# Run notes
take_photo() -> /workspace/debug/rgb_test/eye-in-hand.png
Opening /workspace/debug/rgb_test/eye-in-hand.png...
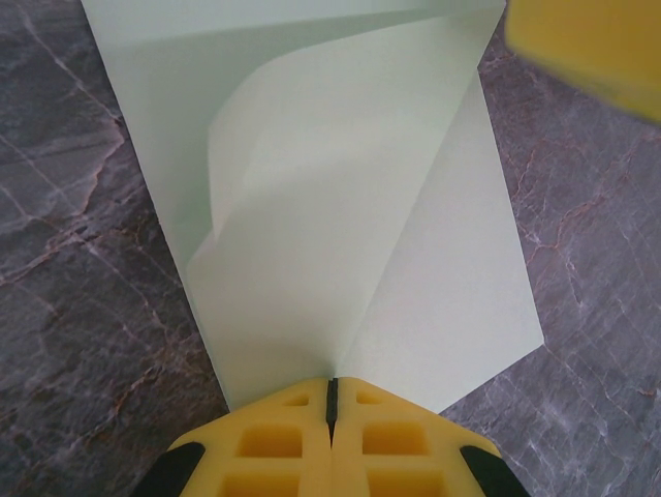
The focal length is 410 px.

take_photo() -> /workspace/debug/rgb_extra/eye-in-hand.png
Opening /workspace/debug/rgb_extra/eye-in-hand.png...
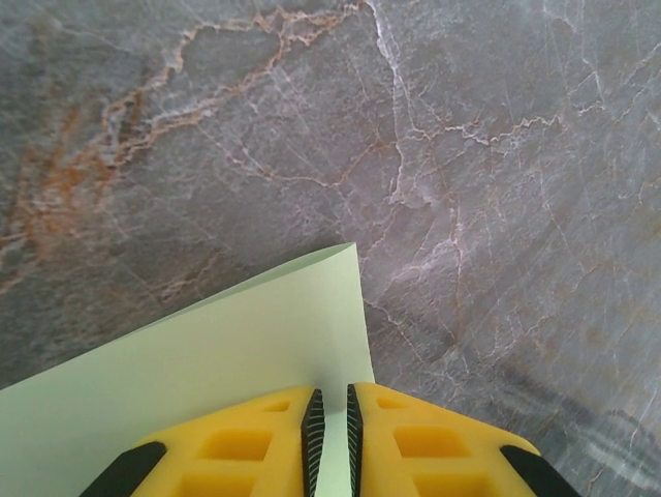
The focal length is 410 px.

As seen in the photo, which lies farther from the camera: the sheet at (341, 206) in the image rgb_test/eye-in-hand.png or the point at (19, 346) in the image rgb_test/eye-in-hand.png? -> the sheet at (341, 206) in the image rgb_test/eye-in-hand.png
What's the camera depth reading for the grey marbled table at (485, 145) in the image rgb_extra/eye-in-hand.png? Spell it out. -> ten centimetres
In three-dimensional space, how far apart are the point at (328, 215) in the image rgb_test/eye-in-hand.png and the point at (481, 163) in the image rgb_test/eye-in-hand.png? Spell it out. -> five centimetres
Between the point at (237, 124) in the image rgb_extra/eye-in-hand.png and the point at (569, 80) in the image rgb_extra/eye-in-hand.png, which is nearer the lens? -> the point at (237, 124) in the image rgb_extra/eye-in-hand.png
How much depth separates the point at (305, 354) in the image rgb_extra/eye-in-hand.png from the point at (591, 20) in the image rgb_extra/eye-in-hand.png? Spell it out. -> three centimetres
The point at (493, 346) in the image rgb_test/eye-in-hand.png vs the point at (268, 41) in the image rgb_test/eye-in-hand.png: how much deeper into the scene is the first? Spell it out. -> three centimetres
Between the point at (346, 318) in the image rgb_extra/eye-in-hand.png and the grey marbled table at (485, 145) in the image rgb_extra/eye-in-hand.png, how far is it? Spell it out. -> six centimetres
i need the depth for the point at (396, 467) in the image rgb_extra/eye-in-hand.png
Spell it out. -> six centimetres
